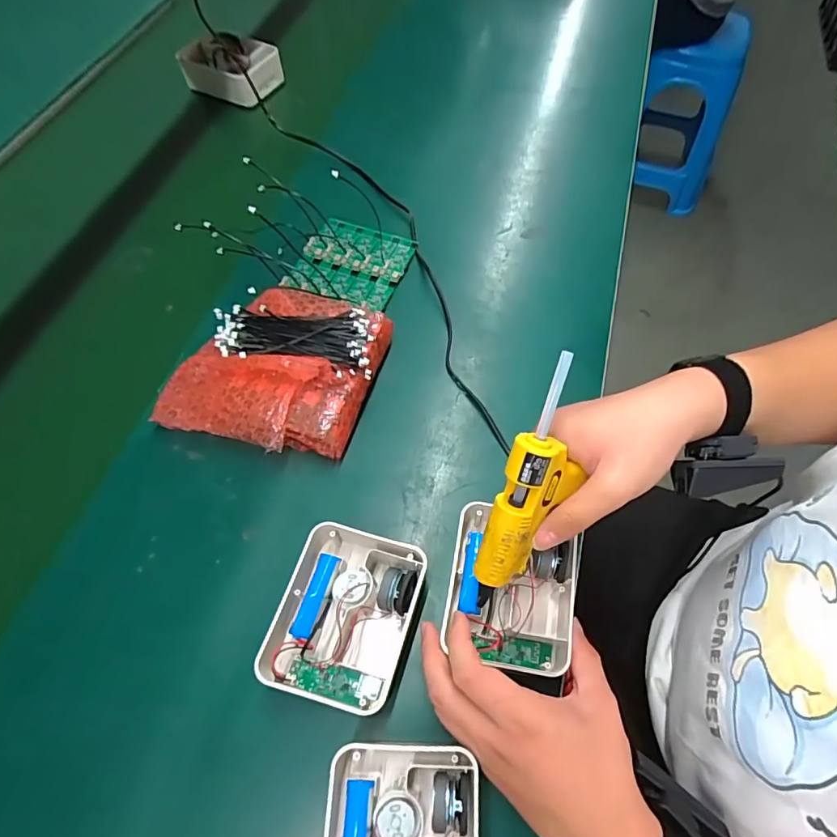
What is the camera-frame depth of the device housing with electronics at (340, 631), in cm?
38.6
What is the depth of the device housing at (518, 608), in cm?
40.1
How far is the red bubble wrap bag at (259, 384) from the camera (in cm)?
48.0
